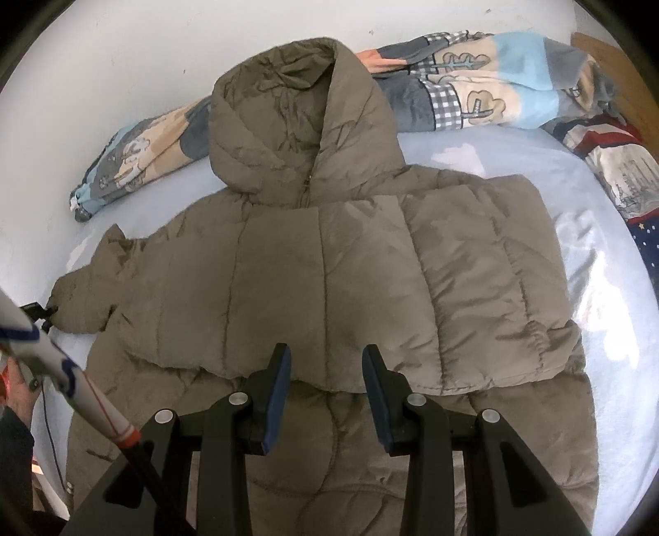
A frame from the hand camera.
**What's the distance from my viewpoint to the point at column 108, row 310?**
~0.232 m

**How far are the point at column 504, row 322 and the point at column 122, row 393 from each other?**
~0.327 m

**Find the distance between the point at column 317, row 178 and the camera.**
~0.284 m

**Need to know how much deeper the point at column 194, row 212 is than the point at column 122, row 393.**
~0.152 m

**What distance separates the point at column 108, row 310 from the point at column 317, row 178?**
~0.314 m

